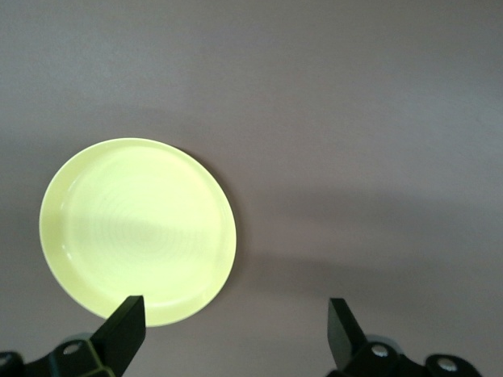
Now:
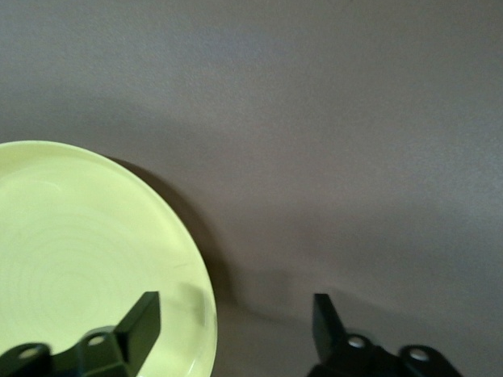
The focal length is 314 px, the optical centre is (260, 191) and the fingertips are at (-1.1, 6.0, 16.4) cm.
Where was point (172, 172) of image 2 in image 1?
[194, 146]
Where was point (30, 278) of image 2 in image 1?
[115, 223]
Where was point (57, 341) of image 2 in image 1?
[138, 259]
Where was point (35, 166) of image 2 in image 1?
[113, 154]
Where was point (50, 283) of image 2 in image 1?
[128, 224]
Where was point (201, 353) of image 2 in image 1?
[221, 264]
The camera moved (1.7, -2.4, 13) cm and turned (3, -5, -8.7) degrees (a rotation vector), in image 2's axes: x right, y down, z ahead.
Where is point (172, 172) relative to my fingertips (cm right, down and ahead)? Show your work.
In image 1: (194, 146)
Lens distortion: small
With the camera's turn undone = (194, 146) rotated by (-3, 5, 8.7) degrees = (229, 156)
Shift in x = 229 - 172 = 57 px
Pixels from centre = 229 - 260 = -31 px
Depth = (focal length × move right - pixels from centre × move ahead) / shift = (314 × 1.7 - (-31) × 13) / 57 = (533.8 - (-403)) / 57 = 936.8 / 57 = 16.4 cm
Right of the camera = (x - centre x) × depth / focal length = (172 - 260) × 16.4 / 314 = -4.6 cm
Down from the camera = (y - centre y) × depth / focal length = (172 - 191) × 16.4 / 314 = -1.0 cm
Offset = (right, down, depth) - fingertips = (-4.6, -1.0, 16.4) - (-1.1, 6.0, 16.4) = (-3.5, -7.0, 0.0) cm
Would closing now pinch that exact spot? no
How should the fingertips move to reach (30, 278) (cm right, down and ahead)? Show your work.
In image 1: (115, 223)
Lens distortion: small
With the camera's turn undone = (115, 223) rotated by (-3, 5, 8.7) degrees = (142, 219)
Shift in x = 142 - 30 = 112 px
Pixels from centre = 142 - 260 = -118 px
Depth = (focal length × move right - pixels from centre × move ahead) / shift = (314 × 1.7 - (-118) × 13) / 112 = (533.8 - (-1534)) / 112 = 2067.8 / 112 = 18.5 cm
Right of the camera ≈ -13.8 cm
Down from the camera ≈ 5.1 cm
Offset = (right, down, depth) - fingertips = (-13.8, 5.1, 18.5) - (-1.1, 6.0, 16.4) = (-12.7, -0.9, 2.1) cm
Would closing now pinch that exact spot? no
